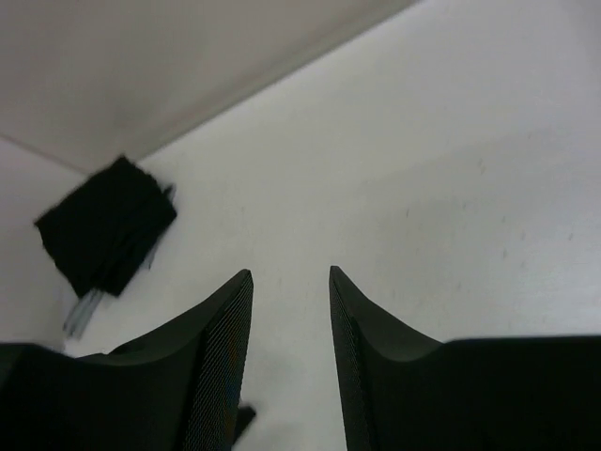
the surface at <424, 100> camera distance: 39.7 cm
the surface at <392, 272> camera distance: 35.2 cm
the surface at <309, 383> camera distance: 36.4 cm
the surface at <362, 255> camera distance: 37.8 cm
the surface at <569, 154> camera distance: 29.6 cm
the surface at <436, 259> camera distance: 33.2 cm
